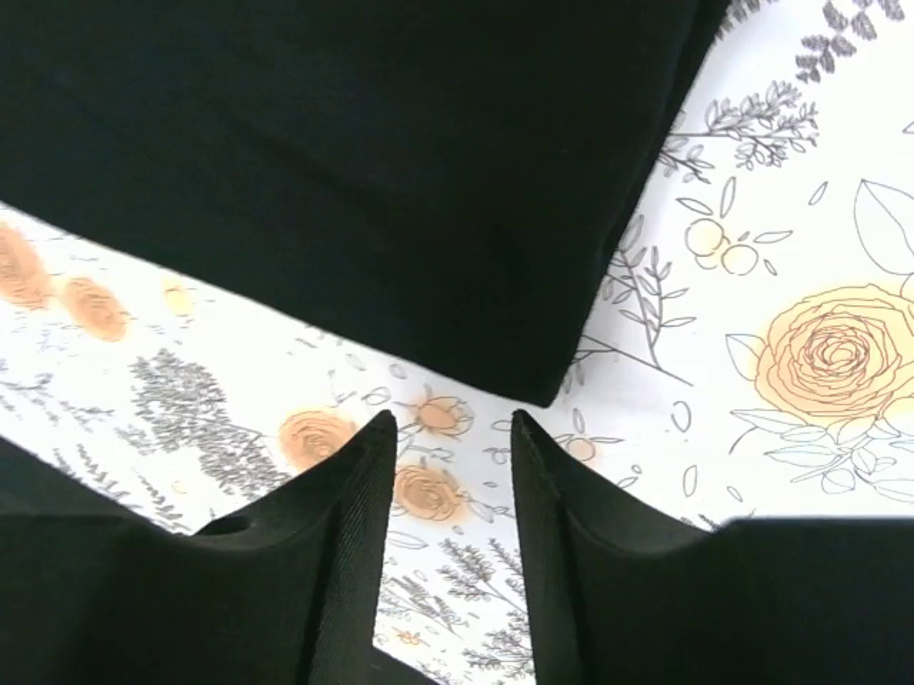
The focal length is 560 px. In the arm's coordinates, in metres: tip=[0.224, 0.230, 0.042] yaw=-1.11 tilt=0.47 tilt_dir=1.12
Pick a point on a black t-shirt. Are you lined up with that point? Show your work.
Black t-shirt: at (357, 143)
Going straight down, the gripper lands at: (482, 366)
Gap right in the image ~ -0.035 m
Gap up in the image ~ 0.065 m
Image right, in the arm's axes = (cos(yaw), sin(yaw)) = (cos(-1.11), sin(-1.11)) = (0.445, -0.896)
Image up, in the arm's axes = (-sin(yaw), cos(yaw)) = (0.896, 0.445)
Move = gap right * image right + gap up * image up = -0.035 * (0.445, -0.896) + 0.065 * (0.896, 0.445) = (0.043, 0.060) m
Target = tip + move = (0.224, 0.230) + (0.043, 0.060) = (0.267, 0.290) m
Distance to move = sqrt(0.043**2 + 0.060**2) = 0.074 m
Lined up (within 0.02 m)? 0.074 >= 0.02, so no
